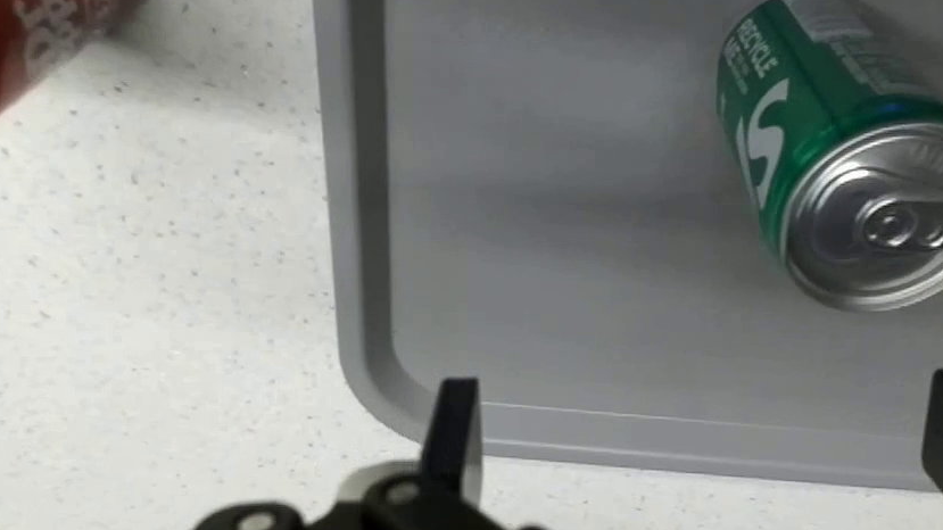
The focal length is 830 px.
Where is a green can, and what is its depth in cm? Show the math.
Location: (871, 173)
Opposite edges: (762, 234), (922, 79)
Apparent size = sqrt((922 - 762)**2 + (234 - 79)**2) = 223 px
Real size ~ 5.3 cm
Depth = focal length * real size / apparent size = 830 * 5.3 / 223 = 19.7 cm
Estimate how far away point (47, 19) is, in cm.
21.5
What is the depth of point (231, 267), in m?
0.350
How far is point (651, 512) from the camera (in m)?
0.442
